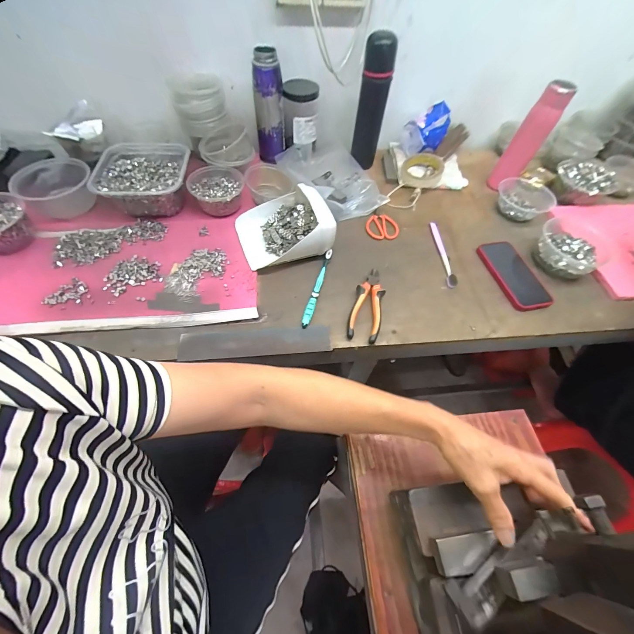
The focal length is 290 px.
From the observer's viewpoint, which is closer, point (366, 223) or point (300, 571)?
point (366, 223)

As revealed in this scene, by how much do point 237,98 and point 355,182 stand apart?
39.3cm

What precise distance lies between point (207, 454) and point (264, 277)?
351 millimetres

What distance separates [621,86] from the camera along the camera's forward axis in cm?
75.3

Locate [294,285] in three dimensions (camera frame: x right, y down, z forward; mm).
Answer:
(-44, -60, 560)

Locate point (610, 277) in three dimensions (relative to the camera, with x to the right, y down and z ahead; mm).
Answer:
(594, -80, 588)

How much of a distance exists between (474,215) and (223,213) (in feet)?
1.896

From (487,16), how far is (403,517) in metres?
1.066

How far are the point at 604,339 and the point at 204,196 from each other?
853 mm

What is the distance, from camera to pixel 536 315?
1.788 feet

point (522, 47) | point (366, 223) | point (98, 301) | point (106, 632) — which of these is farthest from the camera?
point (522, 47)

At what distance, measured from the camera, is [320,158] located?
0.772 meters

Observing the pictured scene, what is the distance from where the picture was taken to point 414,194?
0.698 meters

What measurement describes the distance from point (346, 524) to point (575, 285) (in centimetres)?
91.0

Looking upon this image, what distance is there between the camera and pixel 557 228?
618mm

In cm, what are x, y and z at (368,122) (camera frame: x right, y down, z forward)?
(12.2, -45.9, 68.5)

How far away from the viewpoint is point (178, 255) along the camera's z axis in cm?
55.8

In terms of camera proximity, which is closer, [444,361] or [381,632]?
[381,632]

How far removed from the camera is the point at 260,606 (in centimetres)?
43.9

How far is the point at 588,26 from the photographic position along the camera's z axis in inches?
27.19

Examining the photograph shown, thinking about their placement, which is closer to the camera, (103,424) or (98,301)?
(103,424)

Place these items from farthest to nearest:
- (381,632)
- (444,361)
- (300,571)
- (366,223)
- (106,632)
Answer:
(444,361) → (300,571) → (366,223) → (381,632) → (106,632)

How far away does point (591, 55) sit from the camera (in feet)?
2.395
